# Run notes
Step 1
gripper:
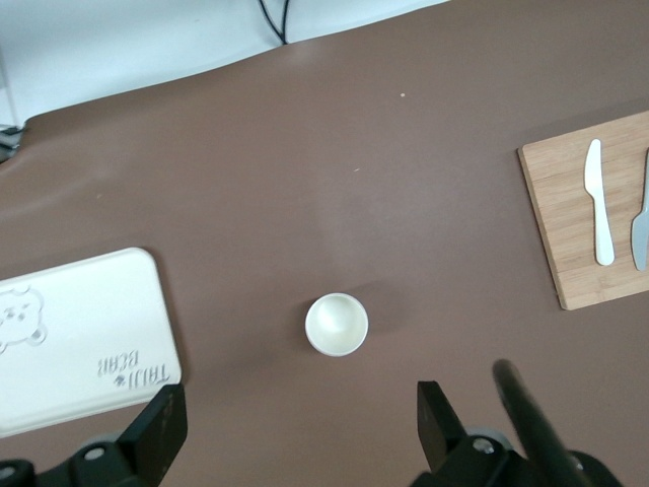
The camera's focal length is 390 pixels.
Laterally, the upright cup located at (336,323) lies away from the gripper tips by three centimetres to the right.
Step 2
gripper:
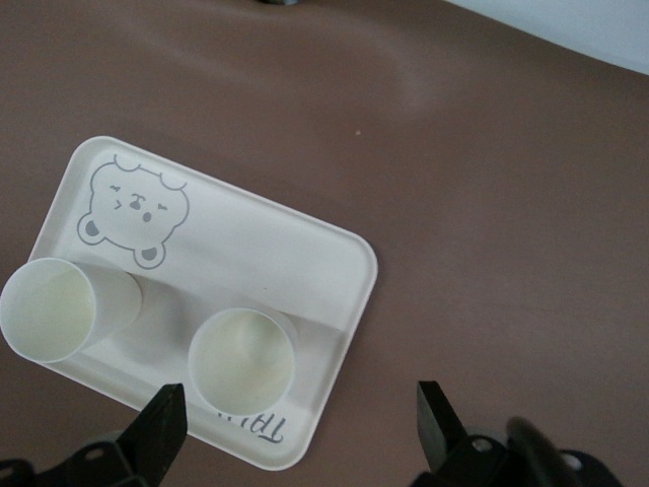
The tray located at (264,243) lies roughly twenty-one centimetres from the fingertips.
